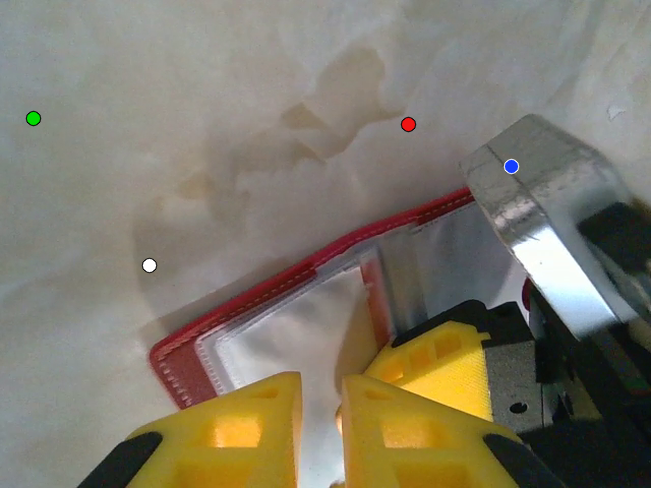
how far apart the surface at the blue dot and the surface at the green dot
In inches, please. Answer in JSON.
{"answer_in": 4.3}
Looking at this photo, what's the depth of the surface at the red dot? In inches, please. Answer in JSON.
{"answer_in": 5.6}
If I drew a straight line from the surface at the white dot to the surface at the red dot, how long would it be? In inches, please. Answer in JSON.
{"answer_in": 3.8}
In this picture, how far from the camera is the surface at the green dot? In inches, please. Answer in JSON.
{"answer_in": 3.5}
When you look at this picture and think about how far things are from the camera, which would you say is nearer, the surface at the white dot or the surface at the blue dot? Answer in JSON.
{"answer": "surface at the blue dot"}
